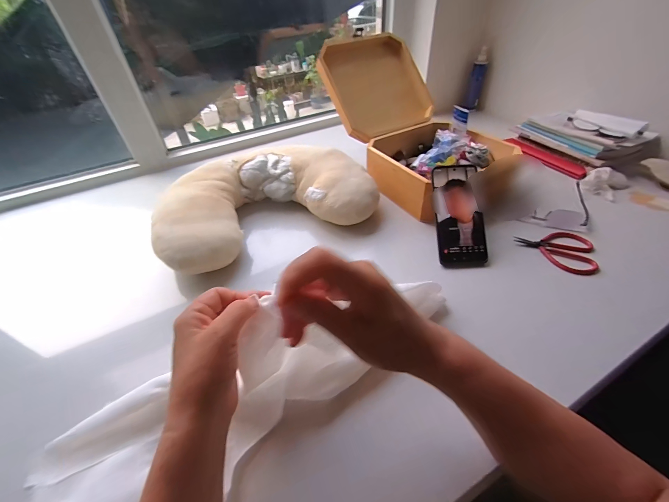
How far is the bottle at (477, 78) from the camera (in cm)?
91.7
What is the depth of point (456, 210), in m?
0.462
